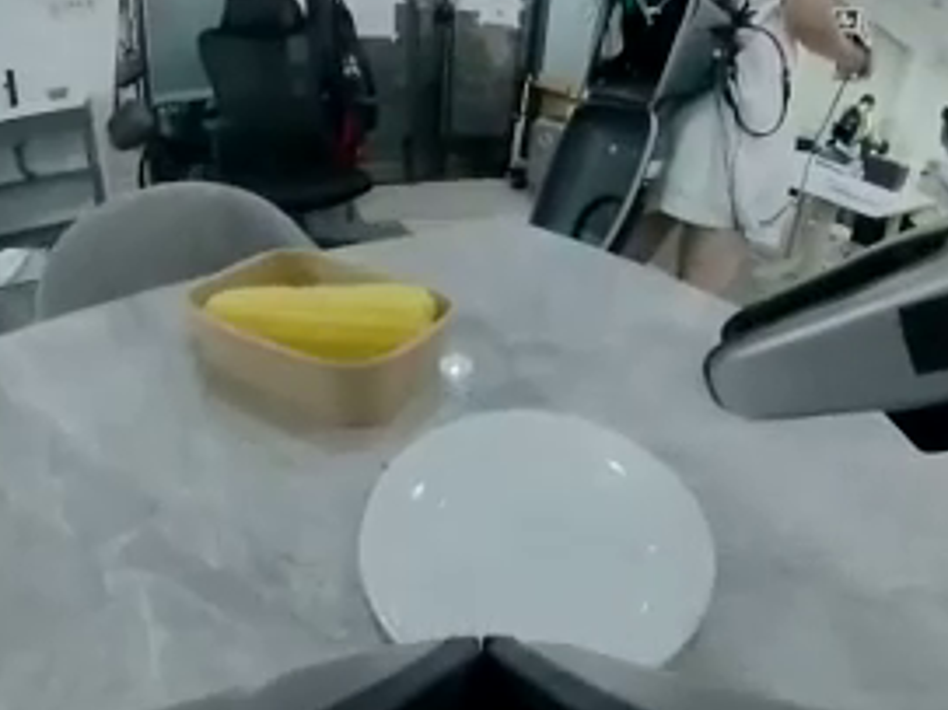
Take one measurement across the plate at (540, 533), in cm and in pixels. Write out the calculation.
Real span ≈ 16.6 cm
Edges: (363, 514), (715, 549)
Span in the image = √((715 - 363)² + (549 - 514)²) = 354 px
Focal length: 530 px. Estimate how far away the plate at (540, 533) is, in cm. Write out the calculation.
Depth = focal length · real span / span in the image = 530 · 16.6 / 354 = 24.9 cm
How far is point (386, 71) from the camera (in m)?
3.11
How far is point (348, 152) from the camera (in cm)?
276.4
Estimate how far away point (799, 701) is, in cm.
18.2
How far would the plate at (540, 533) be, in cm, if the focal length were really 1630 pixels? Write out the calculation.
Depth = focal length · real span / span in the image = 1630 · 16.6 / 354 = 76.4 cm
